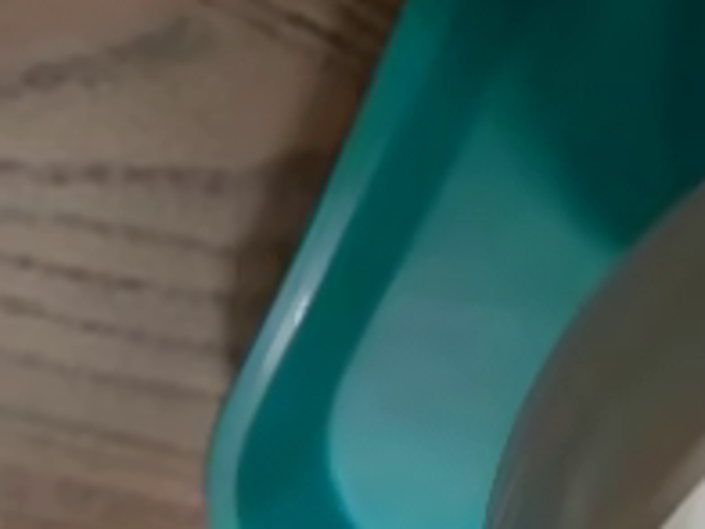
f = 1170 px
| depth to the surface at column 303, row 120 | 6 inches |
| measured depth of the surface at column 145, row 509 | 7 inches |
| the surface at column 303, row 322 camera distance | 6 inches |
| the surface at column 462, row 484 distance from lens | 7 inches |
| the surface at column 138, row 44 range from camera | 6 inches |
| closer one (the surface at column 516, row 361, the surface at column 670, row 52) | the surface at column 670, row 52 |
